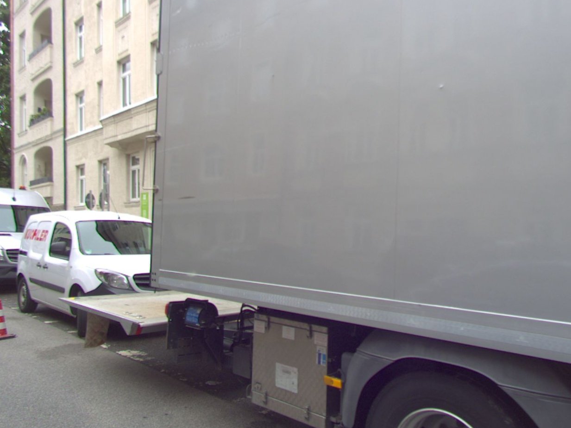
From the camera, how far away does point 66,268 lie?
6727mm

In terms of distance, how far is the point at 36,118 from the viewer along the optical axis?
91.4ft

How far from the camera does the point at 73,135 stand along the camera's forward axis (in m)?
24.2

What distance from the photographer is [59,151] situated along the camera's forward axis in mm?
25712

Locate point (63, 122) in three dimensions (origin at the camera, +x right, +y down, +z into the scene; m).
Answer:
(-11.72, -4.71, 25.23)

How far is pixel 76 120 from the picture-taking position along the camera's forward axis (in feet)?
79.4

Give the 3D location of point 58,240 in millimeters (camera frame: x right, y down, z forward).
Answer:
(-3551, 409, 7415)

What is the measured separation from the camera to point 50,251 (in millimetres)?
6650

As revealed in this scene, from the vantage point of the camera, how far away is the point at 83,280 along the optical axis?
246 inches

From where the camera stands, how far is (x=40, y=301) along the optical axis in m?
7.64

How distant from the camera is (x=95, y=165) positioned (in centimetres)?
2216
